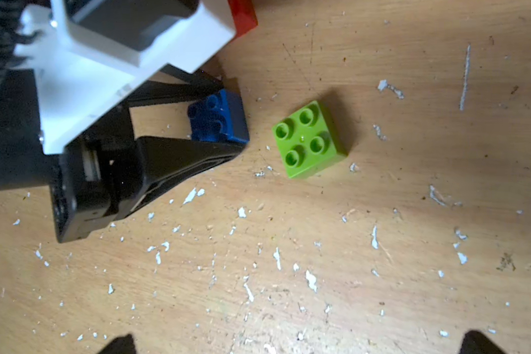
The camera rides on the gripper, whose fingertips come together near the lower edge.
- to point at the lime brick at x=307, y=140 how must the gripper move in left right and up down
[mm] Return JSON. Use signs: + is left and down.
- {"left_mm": -10, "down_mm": -13}
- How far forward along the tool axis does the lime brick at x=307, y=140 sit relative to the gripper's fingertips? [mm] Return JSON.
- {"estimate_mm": 110}
